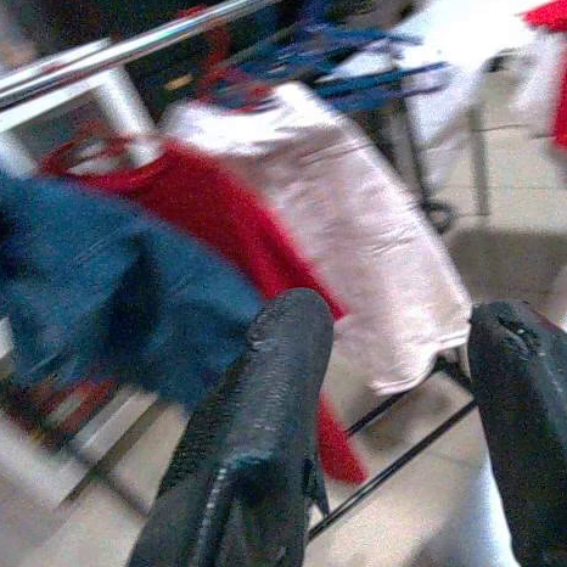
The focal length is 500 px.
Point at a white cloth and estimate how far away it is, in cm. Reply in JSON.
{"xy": [324, 178], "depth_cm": 64.3}
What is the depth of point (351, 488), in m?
1.039
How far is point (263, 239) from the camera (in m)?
0.561
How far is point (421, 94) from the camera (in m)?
0.823
